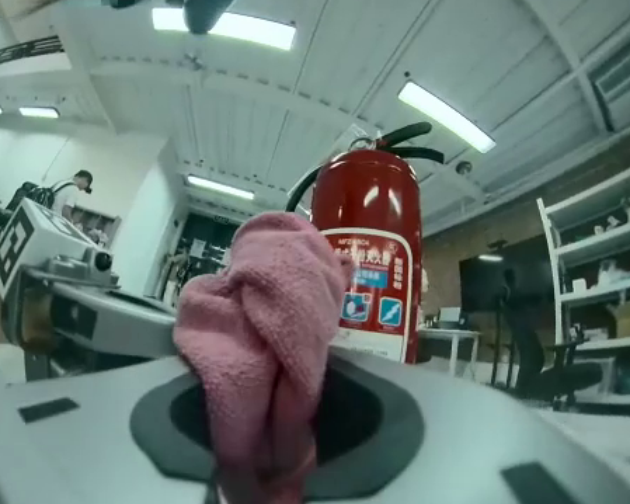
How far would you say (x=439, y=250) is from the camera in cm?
372.9

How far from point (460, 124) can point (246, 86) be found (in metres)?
2.282

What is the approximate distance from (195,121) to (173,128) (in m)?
0.505

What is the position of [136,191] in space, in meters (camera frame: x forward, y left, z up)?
(2.381, 2.567, 0.866)

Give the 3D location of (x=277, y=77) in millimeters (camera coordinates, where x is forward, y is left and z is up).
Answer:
(1876, 367, 1897)

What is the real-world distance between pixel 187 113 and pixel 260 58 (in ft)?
4.715

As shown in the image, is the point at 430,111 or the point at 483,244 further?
the point at 483,244

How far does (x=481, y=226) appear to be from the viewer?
9.832 feet

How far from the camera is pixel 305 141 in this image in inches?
109.52

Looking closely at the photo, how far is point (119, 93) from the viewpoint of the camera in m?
1.838

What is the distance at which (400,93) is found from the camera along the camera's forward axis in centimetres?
156.2

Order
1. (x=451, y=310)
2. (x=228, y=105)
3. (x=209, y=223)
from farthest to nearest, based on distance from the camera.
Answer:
1. (x=209, y=223)
2. (x=451, y=310)
3. (x=228, y=105)

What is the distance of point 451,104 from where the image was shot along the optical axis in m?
1.863

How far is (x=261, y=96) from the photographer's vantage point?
1.947 m

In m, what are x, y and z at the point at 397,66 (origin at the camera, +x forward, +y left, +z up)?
(1.613, -0.860, 1.777)

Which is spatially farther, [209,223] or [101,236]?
[209,223]

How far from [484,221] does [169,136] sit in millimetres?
5310

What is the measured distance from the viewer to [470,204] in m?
3.204

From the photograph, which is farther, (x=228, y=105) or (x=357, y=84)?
(x=228, y=105)

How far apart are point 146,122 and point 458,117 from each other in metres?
4.227

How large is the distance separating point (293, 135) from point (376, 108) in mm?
1158

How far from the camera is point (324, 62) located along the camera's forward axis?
5.515 ft

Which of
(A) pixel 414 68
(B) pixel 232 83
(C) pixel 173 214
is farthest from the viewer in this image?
(C) pixel 173 214
